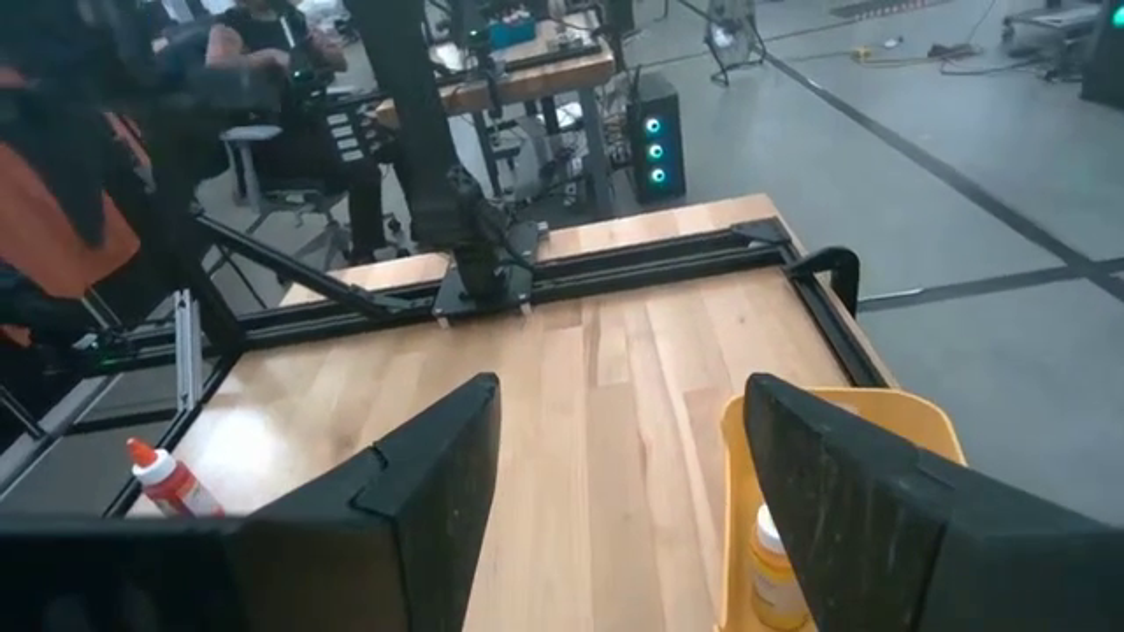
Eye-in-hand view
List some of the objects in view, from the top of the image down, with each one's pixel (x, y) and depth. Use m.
- wooden workbench: [575, 74]; 1.875 m
- black computer tower: [655, 144]; 2.863 m
- yellow plastic bin: [910, 416]; 0.390 m
- white glue bottle: [165, 481]; 0.475 m
- wooden workbench: [608, 511]; 0.459 m

